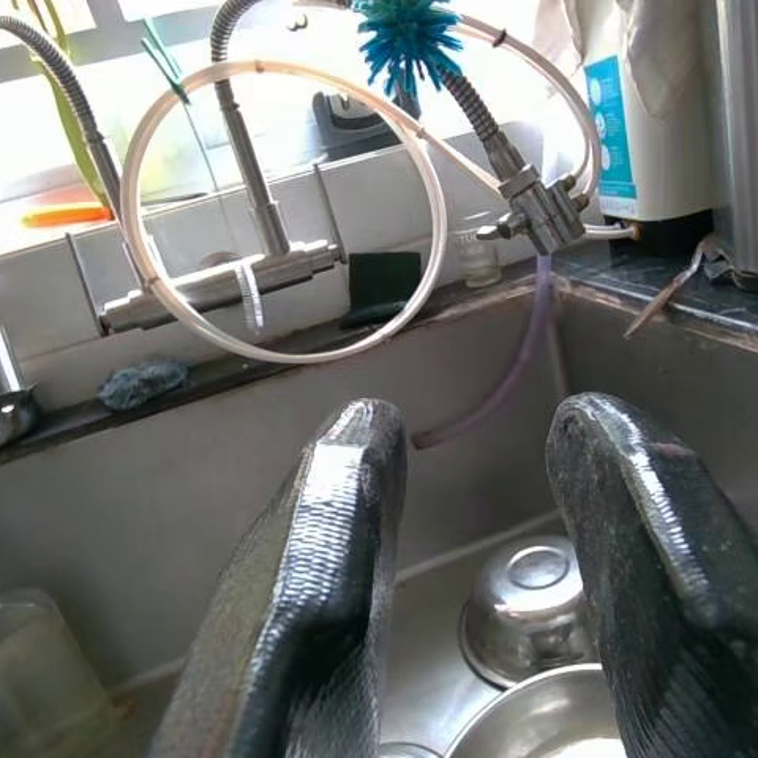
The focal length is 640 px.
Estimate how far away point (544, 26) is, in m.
0.495
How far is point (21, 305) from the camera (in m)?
0.483
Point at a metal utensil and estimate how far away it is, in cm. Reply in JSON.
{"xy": [555, 714], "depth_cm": 39.3}
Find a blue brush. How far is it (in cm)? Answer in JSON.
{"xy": [411, 30], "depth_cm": 33.7}
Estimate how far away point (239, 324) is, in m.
0.491
